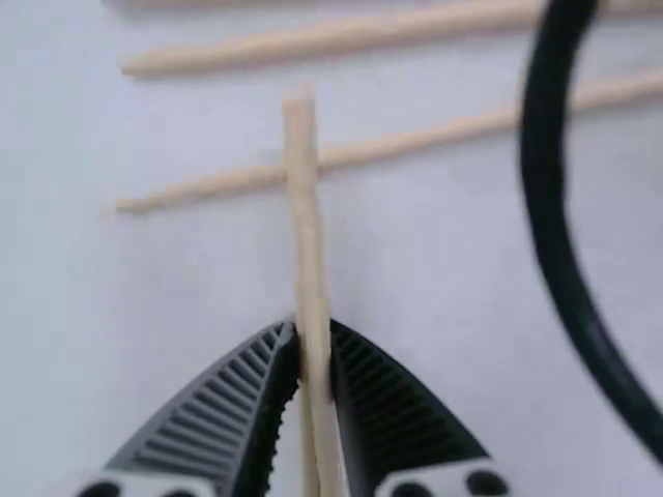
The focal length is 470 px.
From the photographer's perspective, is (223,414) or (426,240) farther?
(426,240)

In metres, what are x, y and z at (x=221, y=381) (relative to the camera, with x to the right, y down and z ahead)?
(-0.022, 0.030, 0.103)

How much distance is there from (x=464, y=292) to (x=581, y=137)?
5.2 cm

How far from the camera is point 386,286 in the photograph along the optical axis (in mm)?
144

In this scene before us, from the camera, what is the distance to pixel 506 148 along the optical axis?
0.126 metres

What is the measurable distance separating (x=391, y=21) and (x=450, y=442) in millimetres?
100

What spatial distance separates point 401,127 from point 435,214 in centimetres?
2.6

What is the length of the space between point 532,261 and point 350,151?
0.060 metres

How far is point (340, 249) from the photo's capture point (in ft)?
0.468

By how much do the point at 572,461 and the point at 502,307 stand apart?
6.0cm

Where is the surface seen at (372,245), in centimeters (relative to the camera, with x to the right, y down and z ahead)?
(1.5, 0.1, 14.1)

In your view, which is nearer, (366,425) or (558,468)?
(366,425)

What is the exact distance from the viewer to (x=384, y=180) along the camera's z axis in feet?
0.441

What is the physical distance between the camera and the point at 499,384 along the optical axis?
0.147 metres

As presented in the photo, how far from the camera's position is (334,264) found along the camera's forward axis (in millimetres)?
144

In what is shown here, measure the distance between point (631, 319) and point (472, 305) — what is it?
42 millimetres

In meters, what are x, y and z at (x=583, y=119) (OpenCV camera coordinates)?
(0.065, -0.031, 0.118)

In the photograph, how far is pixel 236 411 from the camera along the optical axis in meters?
0.095

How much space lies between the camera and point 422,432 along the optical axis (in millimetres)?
91

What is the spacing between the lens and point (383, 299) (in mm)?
145

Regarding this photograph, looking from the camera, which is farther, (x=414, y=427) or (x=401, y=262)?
(x=401, y=262)
